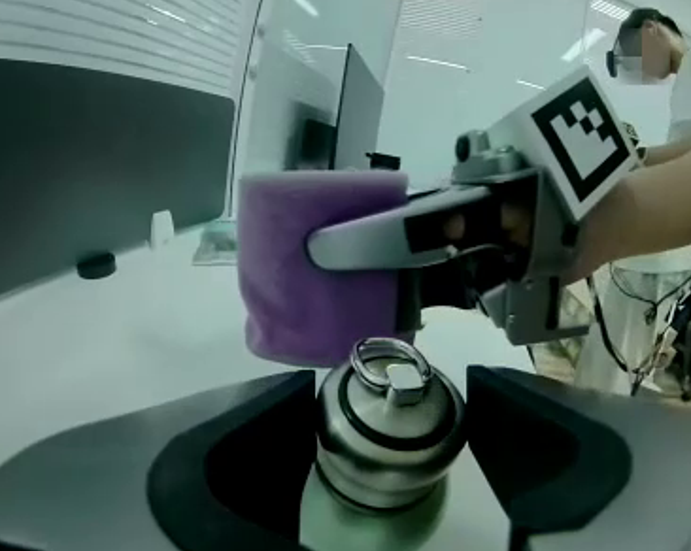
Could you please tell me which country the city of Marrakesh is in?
Marrakesh is in Morocco.

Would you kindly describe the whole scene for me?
This is an indoor, office-like space with a white tabletop, dark panels and ceiling lights. In the foreground, a gripper's dark jaws are around a bottle with a metallic cap, while another gripper with a black-and-white marker holds a purple object. A person wearing glasses is partly visible at the right, with some cables below.

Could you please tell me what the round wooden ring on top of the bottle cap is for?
The ring is metal, not wooden; it looks like a carrying loop.

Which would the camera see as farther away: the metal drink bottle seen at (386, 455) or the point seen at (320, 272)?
the point seen at (320, 272)

